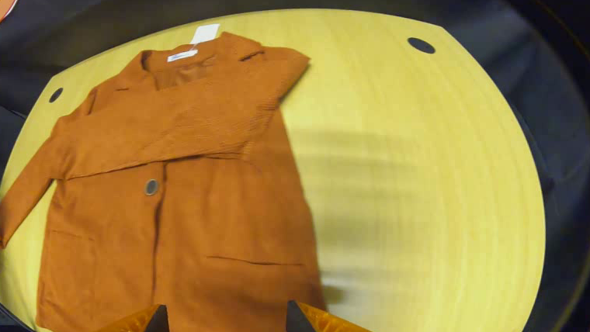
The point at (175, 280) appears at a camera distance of 21.3 centimeters.
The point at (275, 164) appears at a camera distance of 26.3 centimeters.
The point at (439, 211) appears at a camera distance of 24.7 centimeters.
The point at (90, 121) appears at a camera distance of 32.7 centimeters.
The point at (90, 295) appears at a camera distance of 19.7 centimeters.
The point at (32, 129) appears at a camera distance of 37.4 centimeters.
